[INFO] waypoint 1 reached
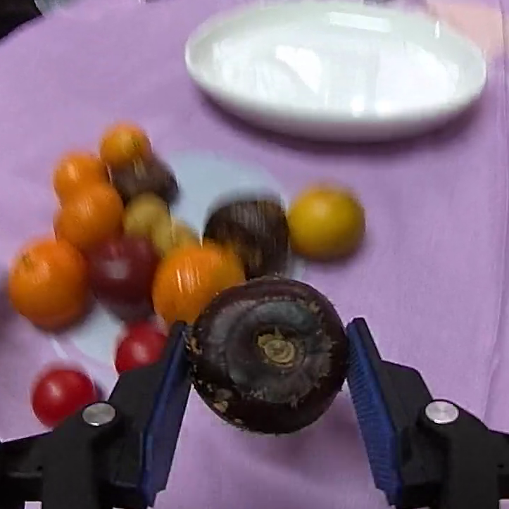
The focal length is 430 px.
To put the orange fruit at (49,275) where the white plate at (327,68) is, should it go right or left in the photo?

Right.

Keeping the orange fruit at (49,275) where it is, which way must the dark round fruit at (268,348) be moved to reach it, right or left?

Left.

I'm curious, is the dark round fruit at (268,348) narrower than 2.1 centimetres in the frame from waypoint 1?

No.

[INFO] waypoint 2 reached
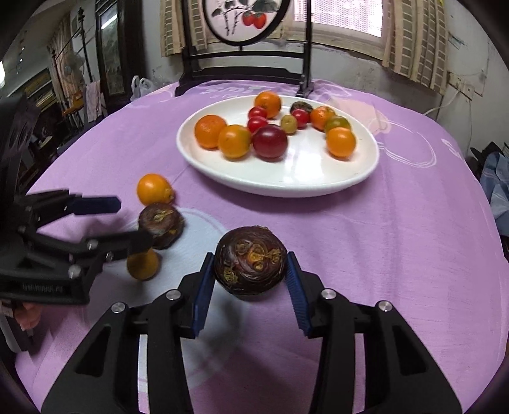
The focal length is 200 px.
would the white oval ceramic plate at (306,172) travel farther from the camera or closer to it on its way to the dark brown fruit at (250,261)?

Closer.

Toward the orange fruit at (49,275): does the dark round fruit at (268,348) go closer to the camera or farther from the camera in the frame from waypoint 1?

Farther.

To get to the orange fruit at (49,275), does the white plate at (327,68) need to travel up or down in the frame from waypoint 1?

Down.

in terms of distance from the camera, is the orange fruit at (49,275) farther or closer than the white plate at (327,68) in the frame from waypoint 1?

Closer.

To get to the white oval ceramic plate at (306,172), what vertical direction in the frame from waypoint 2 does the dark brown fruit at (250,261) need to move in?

Up.

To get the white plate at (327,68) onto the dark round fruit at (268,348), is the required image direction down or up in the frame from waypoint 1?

Down.

